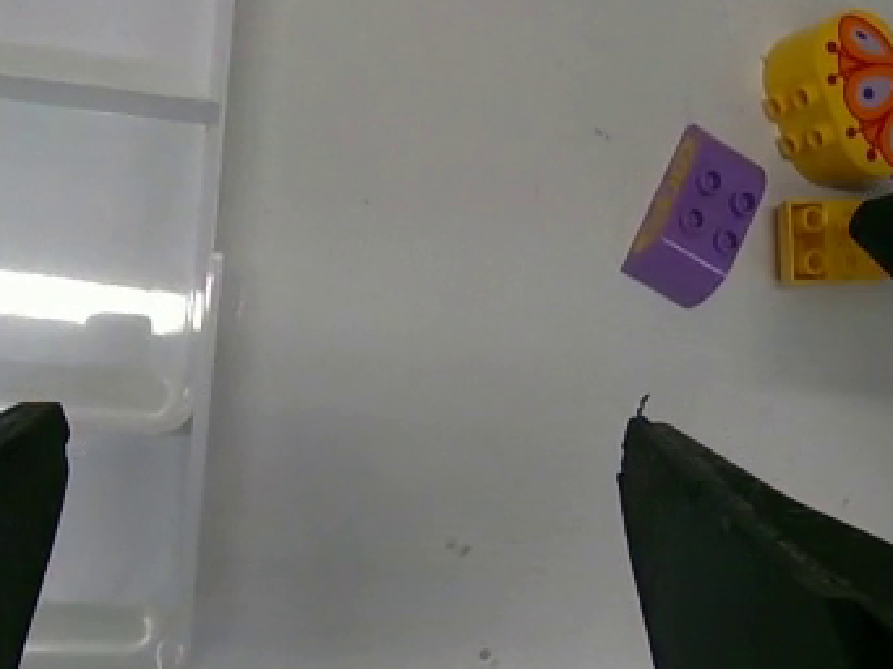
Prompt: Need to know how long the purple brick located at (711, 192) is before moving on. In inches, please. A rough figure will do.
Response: 2in.

